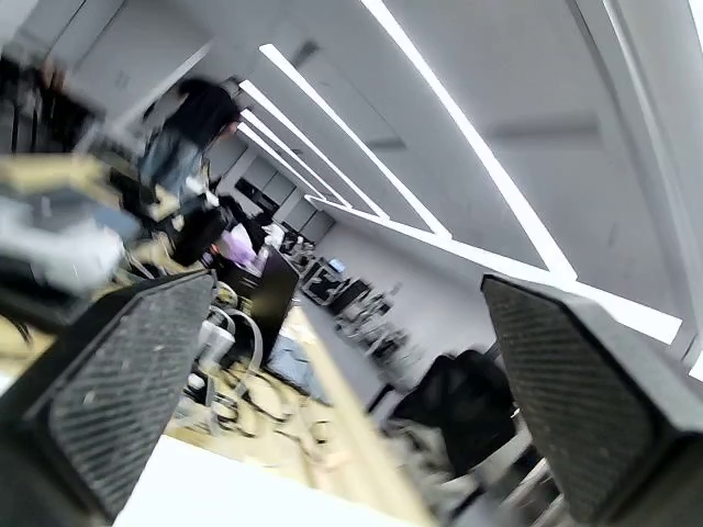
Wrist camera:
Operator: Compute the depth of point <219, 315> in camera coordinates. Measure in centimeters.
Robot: roughly 57.1cm
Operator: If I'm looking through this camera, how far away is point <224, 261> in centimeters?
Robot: roughly 112.4cm
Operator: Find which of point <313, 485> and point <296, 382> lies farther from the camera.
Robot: point <296, 382>
